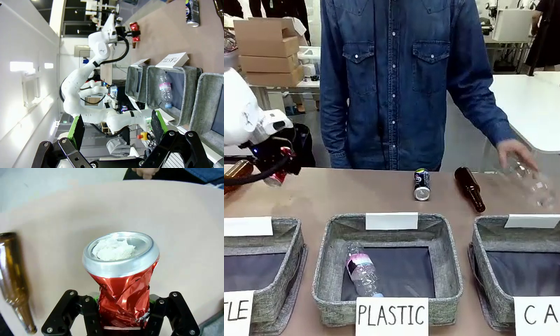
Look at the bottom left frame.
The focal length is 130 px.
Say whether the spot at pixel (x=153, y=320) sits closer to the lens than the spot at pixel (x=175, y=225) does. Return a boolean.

true

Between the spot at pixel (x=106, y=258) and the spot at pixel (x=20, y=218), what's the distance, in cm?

18.5

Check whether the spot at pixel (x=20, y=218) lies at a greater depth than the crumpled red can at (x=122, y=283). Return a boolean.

true

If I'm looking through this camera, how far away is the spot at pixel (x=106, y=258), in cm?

9.9

